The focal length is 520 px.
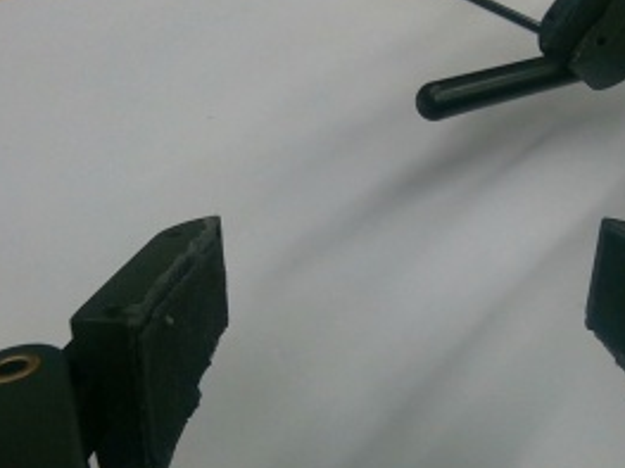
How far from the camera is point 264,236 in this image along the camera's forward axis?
0.236 meters

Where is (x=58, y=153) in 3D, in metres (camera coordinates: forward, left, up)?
(0.273, 0.128, 0.041)

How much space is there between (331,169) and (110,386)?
7.89 inches

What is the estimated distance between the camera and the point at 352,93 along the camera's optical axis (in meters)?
0.296

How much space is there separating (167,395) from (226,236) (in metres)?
0.163

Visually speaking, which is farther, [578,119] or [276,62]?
[276,62]

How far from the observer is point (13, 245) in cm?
23.8

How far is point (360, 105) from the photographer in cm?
29.0

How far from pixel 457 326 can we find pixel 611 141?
5.95 inches

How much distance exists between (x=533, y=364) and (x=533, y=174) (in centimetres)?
10.5

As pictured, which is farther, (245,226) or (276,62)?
(276,62)

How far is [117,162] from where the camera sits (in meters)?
0.267

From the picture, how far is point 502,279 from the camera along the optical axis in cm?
21.7

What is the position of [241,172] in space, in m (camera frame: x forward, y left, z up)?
(0.261, 0.035, 0.031)

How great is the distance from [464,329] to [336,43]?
0.208m

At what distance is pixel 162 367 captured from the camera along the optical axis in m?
0.074

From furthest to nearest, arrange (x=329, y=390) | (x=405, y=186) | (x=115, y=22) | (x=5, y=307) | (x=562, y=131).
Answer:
(x=115, y=22) > (x=562, y=131) > (x=405, y=186) > (x=5, y=307) > (x=329, y=390)

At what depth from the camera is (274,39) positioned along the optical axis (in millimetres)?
333

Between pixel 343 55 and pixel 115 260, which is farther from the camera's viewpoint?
pixel 343 55

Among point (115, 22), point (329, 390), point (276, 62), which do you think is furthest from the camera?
point (115, 22)

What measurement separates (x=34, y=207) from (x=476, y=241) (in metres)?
0.204

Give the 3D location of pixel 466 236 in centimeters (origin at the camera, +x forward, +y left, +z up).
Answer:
(23.2, -7.1, -0.1)

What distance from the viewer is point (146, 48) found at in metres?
0.328
